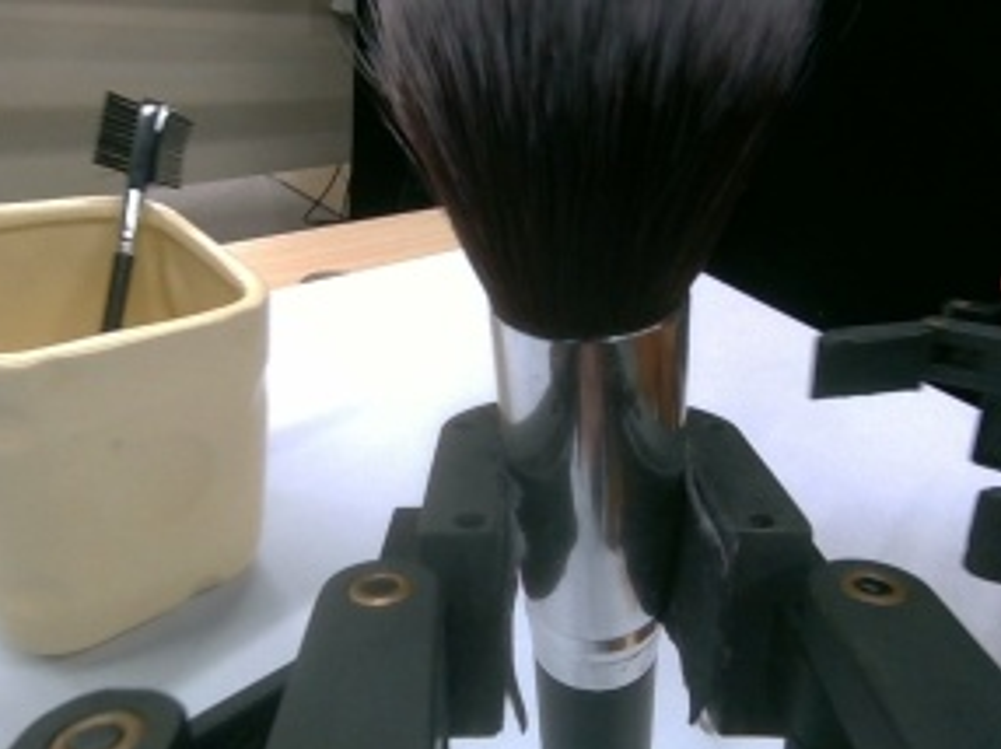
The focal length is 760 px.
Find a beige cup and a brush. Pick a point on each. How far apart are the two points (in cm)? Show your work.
Beige cup: pixel (85, 428), depth ≈ 18.1 cm
Brush: pixel (579, 110), depth ≈ 6.1 cm
Difference in the image plane ≈ 11.1 cm
Depth difference = 18.1 - 6.1 = 12.0 cm
Distance = sqrt(difference in the image plane^2 + depth difference^2) = sqrt(11.1^2 + 12.0^2) = 16.3 cm
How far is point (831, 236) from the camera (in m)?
1.021
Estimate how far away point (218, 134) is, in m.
1.582
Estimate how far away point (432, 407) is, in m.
0.369
